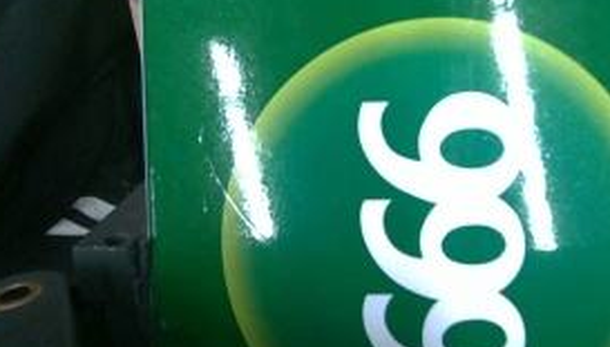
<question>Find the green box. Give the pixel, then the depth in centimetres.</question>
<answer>(434, 153), 6.2 cm</answer>
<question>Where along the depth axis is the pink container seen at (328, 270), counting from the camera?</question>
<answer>not found</answer>
